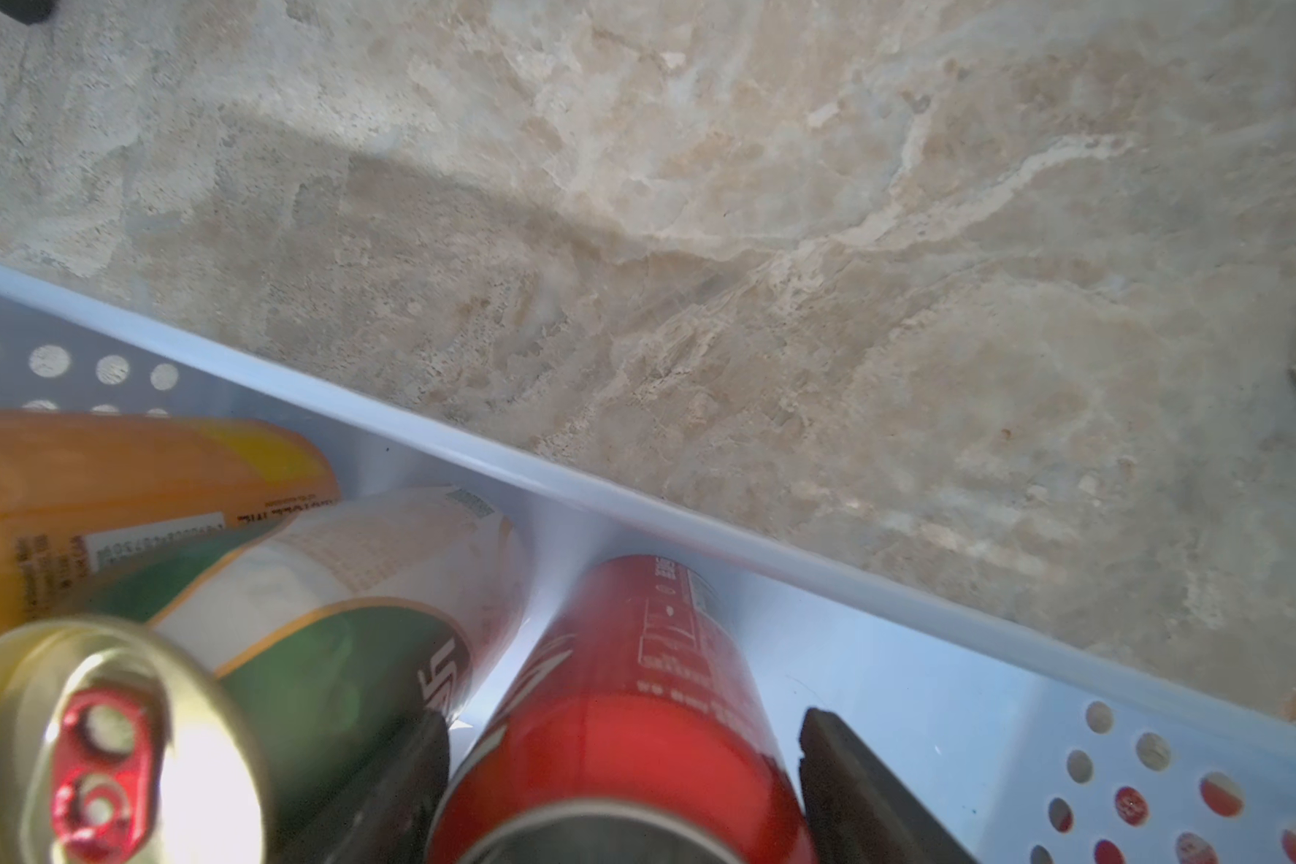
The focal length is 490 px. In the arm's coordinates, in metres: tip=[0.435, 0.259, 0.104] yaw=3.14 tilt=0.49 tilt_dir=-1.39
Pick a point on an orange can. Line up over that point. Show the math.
Orange can: at (68, 491)
Where the gripper would land: (649, 604)
Error right in the image ≈ -0.116 m
Error up in the image ≈ 0.043 m
Image right, in the arm's axes = (cos(yaw), sin(yaw)) = (cos(3.14), sin(3.14)) = (-1.000, 0.002)
Image up, in the arm's axes = (-sin(yaw), cos(yaw)) = (-0.002, -1.000)
Move = error right · image right + error up · image up = -0.116 · (-1.000, 0.002) + 0.043 · (-0.002, -1.000) = (0.116, -0.043) m
Goal = tip + move = (0.435, 0.259) + (0.116, -0.043) = (0.551, 0.216) m
Distance to move = √(0.116² + (-0.043)²) = 0.124 m
Lined up to begin with (within 0.02 m)? 0.124 ≥ 0.02, so no
